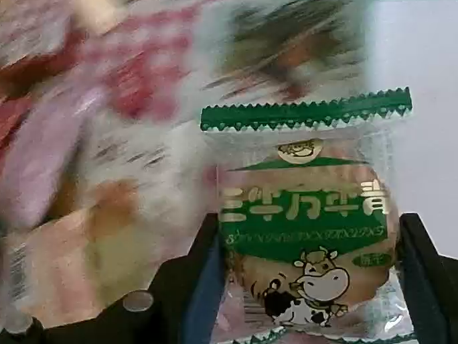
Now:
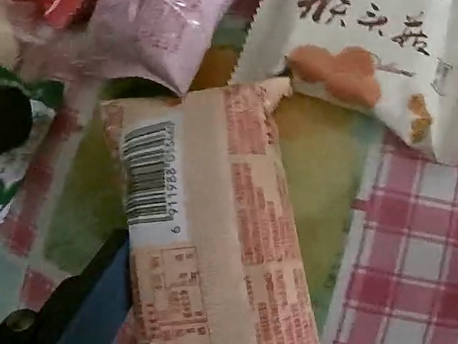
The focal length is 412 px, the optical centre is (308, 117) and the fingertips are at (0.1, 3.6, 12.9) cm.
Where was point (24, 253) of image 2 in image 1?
out of view
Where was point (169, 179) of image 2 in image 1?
[24, 276]
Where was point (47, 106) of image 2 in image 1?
out of view
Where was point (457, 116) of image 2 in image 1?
[190, 202]
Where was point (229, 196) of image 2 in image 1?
[49, 282]
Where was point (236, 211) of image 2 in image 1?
[53, 289]
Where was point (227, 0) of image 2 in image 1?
[62, 160]
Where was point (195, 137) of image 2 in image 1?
[37, 252]
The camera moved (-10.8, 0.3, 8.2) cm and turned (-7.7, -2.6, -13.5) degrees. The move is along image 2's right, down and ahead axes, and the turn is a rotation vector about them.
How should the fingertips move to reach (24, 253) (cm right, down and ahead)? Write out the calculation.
Same point in image 1: out of view, so can't triangulate
Depth by eye ~ 13.6 cm
Right of the camera ~ -11.9 cm
Down from the camera ~ 5.7 cm
Offset = (right, down, depth) - fingertips = (-11.9, 5.7, 13.6) - (0.1, 3.6, 12.9) = (-12.0, 2.1, 0.7) cm
Between the fingers? no
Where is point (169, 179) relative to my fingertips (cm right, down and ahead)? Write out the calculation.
Same point in image 1: (24, 276)
Lens distortion: too large to triangulate
Depth by eye ~ 11.1 cm
Right of the camera ~ -3.9 cm
Down from the camera ~ 1.7 cm
Offset = (right, down, depth) - fingertips = (-3.9, 1.7, 11.1) - (0.1, 3.6, 12.9) = (-4.0, -1.9, -1.8) cm
Between the fingers? no
